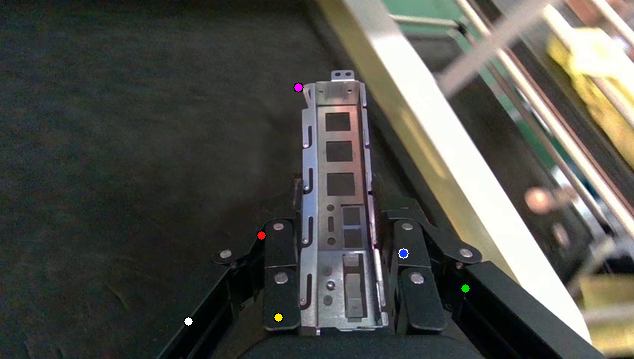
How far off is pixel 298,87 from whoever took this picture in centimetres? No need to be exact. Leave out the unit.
29
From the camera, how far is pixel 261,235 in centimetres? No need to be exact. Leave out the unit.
12
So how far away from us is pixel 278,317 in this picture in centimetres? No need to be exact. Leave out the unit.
8
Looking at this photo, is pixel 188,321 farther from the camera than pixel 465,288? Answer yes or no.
No.
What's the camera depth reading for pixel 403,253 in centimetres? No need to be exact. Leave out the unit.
10
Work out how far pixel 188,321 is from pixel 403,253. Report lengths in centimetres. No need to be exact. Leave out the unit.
7
